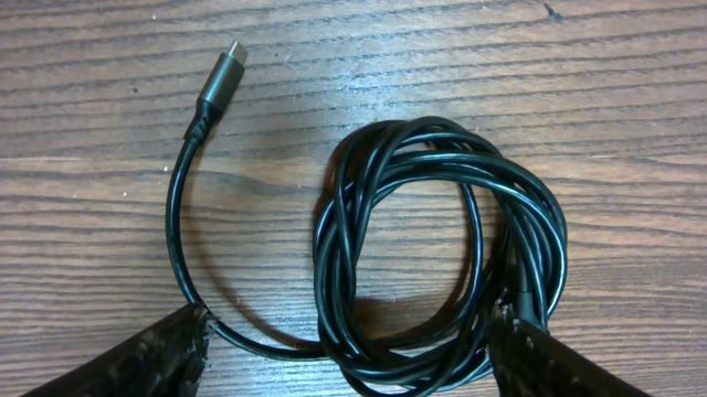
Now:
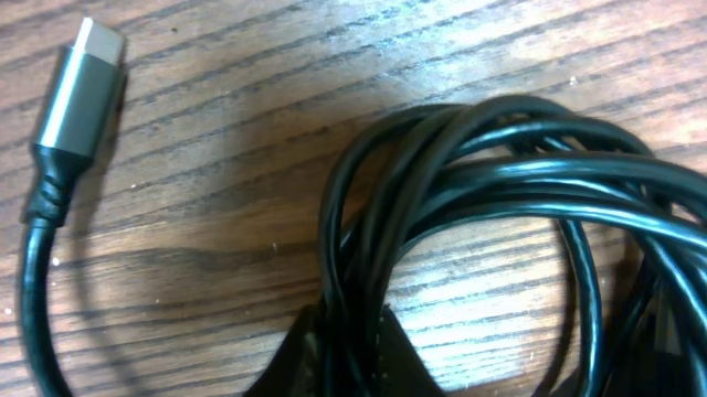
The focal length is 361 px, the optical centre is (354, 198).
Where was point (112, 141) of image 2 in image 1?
[227, 106]
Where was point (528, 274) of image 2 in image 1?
[440, 234]
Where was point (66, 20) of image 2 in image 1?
[219, 36]
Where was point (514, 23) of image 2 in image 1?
[451, 93]
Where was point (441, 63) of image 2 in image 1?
[411, 105]
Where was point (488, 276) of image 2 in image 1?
[418, 230]
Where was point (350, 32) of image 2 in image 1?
[367, 78]
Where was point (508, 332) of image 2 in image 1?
[423, 269]
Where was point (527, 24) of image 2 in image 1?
[457, 95]
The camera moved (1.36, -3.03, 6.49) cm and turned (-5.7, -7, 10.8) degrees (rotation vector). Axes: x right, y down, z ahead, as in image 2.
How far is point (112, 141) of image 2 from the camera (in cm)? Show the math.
Same point in image 1: (227, 106)
Lens distortion: small
With the camera's turn undone = (227, 106) rotated by (5.7, 7, -10.8) degrees = (254, 93)
Shift in x = 254 - 112 = 142 px
Pixels from centre = 254 - 354 = -100 px
Depth = (focal length * move right - pixels from centre * move ahead) / shift = (361 * 1.36 - (-100) * 6.49) / 142 = (490.96 - (-649)) / 142 = 1139.96 / 142 = 8.0 cm
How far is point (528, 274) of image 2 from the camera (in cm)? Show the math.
Same point in image 1: (440, 234)
Lens distortion: small
With the camera's turn undone = (440, 234) rotated by (5.7, 7, -10.8) degrees = (490, 177)
Shift in y = 177 - 274 = -97 px
Pixels from centre = 177 - 198 = -21 px
Depth = (focal length * move down - pixels from centre * move ahead) / shift = (361 * (-3.03) - (-21) * 6.49) / (-97) = (-1093.83 - (-136.29)) / (-97) = -957.54 / (-97) = 9.9 cm
